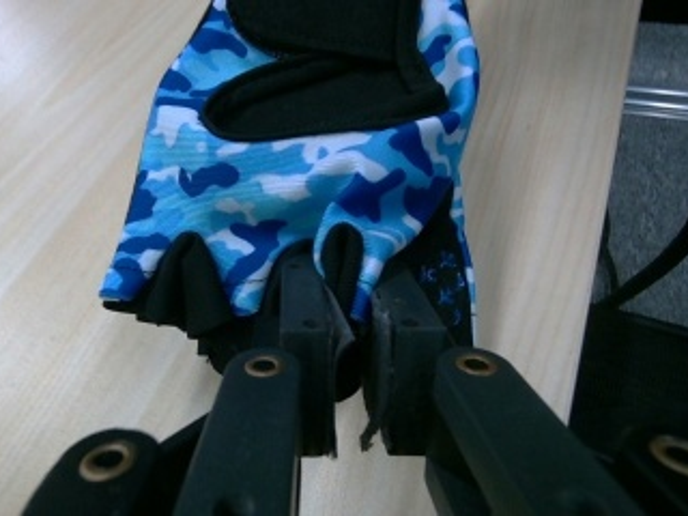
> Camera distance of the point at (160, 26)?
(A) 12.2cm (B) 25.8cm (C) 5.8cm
B
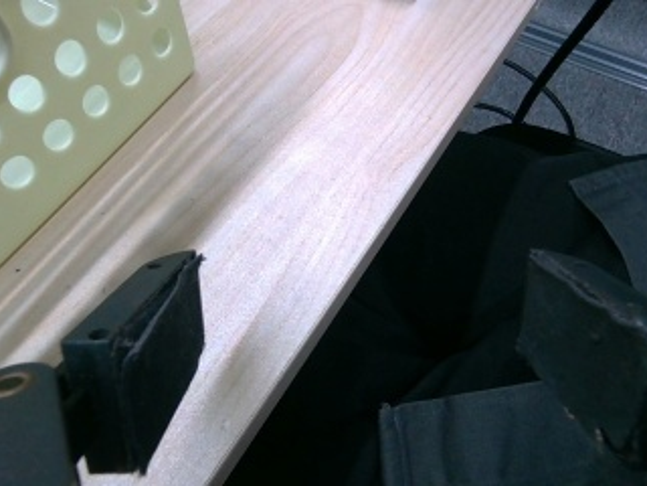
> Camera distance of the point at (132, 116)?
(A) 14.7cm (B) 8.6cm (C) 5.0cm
A
